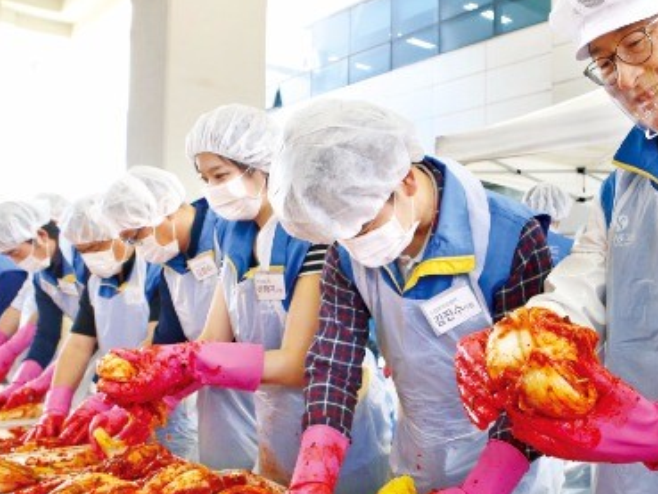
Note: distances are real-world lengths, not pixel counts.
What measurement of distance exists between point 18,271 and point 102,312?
2.07 m

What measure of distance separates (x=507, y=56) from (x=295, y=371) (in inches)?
294

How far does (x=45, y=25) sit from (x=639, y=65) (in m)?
11.8

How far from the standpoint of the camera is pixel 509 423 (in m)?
1.57

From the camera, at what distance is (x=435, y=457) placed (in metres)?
1.82

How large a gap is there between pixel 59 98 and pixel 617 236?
12296 millimetres

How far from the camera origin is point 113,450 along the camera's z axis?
99.5 inches

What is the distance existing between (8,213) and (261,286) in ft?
8.72

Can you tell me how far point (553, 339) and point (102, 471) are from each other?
5.31 ft

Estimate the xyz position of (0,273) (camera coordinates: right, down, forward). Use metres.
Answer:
(-2.22, 0.18, 5.25)

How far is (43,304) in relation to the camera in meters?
4.25

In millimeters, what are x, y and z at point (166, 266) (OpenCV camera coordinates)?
(-646, 78, 3033)

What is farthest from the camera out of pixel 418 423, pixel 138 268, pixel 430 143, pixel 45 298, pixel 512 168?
pixel 430 143

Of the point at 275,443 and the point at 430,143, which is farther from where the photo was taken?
the point at 430,143

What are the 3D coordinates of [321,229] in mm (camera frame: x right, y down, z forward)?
(-14, -41, 1686)

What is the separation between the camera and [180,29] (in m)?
4.49

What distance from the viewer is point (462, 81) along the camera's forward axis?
30.8 feet

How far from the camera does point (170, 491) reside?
1.98 metres

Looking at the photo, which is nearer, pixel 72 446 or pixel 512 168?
pixel 72 446

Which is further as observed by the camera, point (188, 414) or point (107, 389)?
point (188, 414)

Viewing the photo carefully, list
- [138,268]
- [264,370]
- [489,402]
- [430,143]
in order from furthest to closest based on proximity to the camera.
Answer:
[430,143]
[138,268]
[264,370]
[489,402]

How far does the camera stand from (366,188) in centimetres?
162

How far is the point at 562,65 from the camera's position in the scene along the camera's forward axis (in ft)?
22.0
